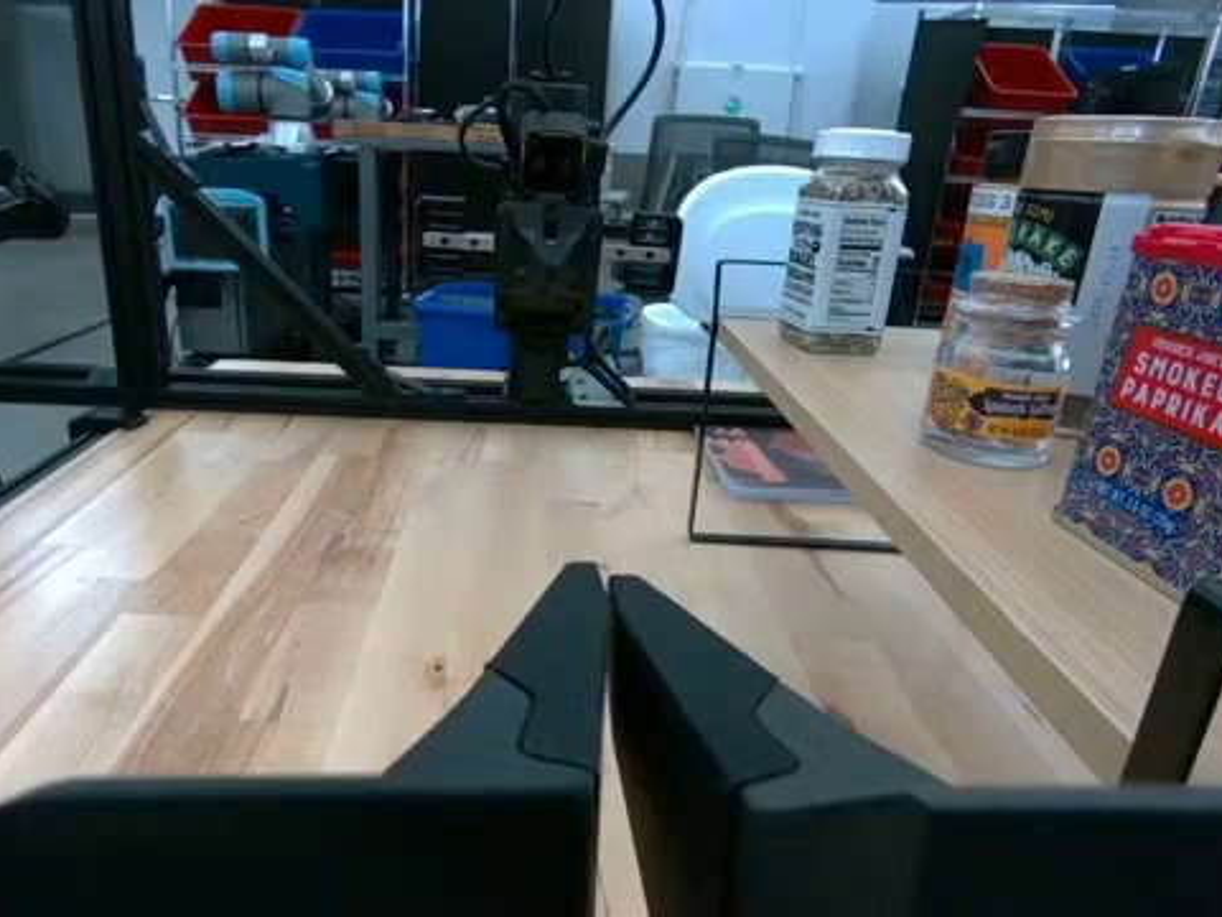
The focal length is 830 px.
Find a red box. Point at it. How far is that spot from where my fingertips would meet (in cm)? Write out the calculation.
Where the fingertips would meet: at (607, 606), depth: about 10.9 cm
Red box: at (1019, 85), depth: about 430.5 cm
Forward = object depth - fingertip depth = 430.5 - 10.9 = 419.6 cm
Right of the fingertips: about 257.8 cm
Down from the fingertips: about -201.7 cm
Distance = sqrt(forward^2 + right^2 + down^2) = sqrt(419.6^2 + 257.8^2 + (-201.7)^2) = 532.2 cm
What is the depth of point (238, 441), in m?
0.689
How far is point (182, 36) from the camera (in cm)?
338.8
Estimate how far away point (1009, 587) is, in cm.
19.5
